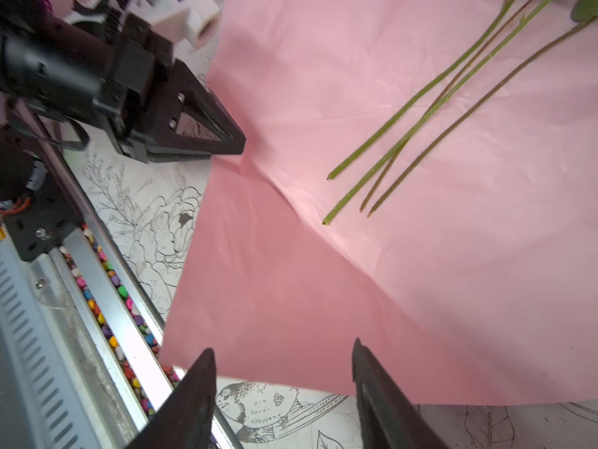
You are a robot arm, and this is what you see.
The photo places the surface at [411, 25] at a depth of 32.4 centimeters.
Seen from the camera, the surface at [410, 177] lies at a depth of 26.3 centimeters.
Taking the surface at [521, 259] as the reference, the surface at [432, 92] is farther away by 5.7 centimeters.
